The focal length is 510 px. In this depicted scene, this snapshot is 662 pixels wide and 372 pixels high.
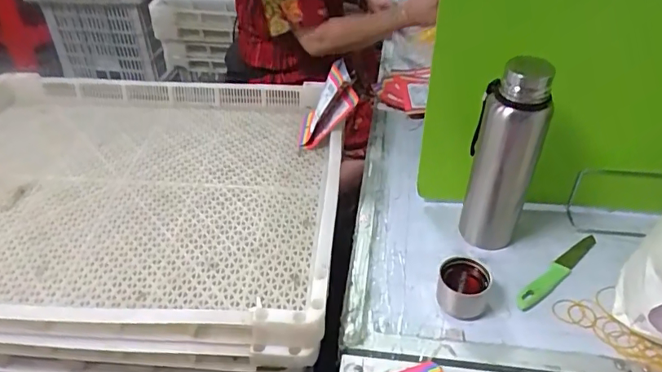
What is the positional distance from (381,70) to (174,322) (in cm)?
67.3

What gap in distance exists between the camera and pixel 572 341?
1.934ft

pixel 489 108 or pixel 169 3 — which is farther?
pixel 169 3

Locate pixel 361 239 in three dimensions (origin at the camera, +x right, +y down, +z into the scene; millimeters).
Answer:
(44, 76, 721)

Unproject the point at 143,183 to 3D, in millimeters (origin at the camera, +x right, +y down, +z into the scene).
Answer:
(-282, -4, 762)

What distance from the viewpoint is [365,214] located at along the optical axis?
2.470 ft

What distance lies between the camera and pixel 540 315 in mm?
619

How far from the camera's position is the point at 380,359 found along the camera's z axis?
1.910 ft

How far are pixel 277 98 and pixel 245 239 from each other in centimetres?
31.2

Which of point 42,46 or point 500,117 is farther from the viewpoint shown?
point 42,46

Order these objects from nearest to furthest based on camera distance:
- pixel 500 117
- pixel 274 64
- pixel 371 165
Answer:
1. pixel 500 117
2. pixel 371 165
3. pixel 274 64

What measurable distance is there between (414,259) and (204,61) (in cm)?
91.5

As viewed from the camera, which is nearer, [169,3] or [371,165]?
[371,165]

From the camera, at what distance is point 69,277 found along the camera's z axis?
0.636 m

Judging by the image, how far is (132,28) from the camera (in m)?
1.754

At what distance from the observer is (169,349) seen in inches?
23.05

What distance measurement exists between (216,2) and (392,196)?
0.724 m

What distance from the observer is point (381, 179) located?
2.613 ft

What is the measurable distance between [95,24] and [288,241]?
1501 millimetres

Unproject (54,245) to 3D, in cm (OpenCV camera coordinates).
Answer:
(-36.8, 8.0, 67.2)

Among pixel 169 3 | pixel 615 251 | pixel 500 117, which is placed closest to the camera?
pixel 500 117

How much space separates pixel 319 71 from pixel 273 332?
64.6 cm

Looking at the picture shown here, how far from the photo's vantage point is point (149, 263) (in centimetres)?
65.0
